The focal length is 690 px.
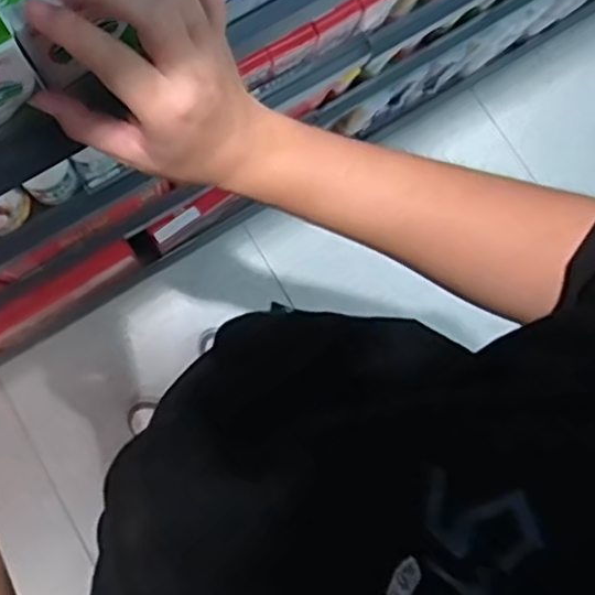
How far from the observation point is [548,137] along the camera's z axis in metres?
1.718

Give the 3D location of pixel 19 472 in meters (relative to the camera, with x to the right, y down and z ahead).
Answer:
(-0.580, 0.356, 1.464)

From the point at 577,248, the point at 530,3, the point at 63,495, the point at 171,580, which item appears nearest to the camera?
the point at 171,580

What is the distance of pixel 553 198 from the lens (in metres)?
0.428

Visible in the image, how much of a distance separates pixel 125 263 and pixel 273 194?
0.767 meters

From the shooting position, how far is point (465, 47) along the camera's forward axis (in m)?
1.212

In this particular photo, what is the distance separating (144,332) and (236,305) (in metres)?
0.204

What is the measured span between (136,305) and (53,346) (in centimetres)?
19.5

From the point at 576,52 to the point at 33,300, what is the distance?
4.344 feet

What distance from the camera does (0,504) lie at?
1.436 meters

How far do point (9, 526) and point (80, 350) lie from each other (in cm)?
36.0

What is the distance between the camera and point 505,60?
1.569m

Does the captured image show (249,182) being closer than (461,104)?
Yes

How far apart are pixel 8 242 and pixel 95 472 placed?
74.9 cm

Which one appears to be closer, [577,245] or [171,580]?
[171,580]

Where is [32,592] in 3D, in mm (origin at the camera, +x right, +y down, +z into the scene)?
(-517, 556, 1408)

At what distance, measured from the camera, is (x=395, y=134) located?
67.00 inches

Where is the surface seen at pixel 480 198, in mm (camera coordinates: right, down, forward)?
(103, -59, 417)

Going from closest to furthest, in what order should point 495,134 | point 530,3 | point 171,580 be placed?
point 171,580 → point 530,3 → point 495,134

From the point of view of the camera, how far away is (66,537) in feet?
4.835

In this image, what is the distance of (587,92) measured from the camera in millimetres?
1712

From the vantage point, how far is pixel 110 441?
1.489 metres

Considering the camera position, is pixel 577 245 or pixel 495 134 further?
pixel 495 134
